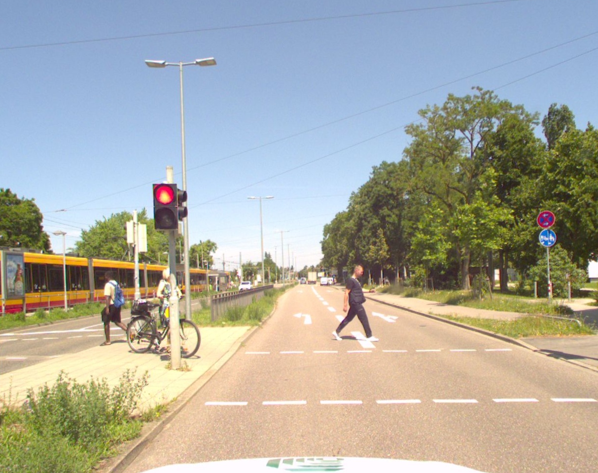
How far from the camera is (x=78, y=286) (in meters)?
30.4

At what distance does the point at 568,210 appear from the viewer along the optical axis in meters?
27.6

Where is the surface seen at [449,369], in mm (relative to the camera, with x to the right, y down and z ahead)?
(2455, 2143, 7661)

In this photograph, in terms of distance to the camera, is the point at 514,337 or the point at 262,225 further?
the point at 262,225

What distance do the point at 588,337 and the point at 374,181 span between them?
54.7 m

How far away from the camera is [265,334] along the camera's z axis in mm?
12943

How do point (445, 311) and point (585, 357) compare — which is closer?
point (585, 357)

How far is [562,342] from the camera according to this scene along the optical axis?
32.7 feet

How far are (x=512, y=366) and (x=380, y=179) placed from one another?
5334cm

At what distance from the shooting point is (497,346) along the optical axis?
9869 mm

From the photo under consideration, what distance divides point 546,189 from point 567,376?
96.1 ft

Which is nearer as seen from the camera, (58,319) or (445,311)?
(445,311)

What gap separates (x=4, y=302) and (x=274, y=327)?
1560 centimetres

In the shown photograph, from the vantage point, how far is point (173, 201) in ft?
25.7

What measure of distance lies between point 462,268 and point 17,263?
2968 cm

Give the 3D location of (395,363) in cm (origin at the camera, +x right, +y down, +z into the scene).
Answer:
(169, 221, 827)

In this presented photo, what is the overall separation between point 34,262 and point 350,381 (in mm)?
23943

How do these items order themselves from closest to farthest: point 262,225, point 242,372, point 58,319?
1. point 242,372
2. point 58,319
3. point 262,225

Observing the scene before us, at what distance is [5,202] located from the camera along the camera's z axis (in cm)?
7324

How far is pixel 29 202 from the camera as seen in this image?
74.1 metres

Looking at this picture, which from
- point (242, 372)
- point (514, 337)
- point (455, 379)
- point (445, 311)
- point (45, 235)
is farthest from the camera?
point (45, 235)

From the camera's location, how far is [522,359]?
8574mm

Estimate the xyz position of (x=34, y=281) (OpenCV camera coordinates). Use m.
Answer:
(-14.74, 2.53, 26.50)
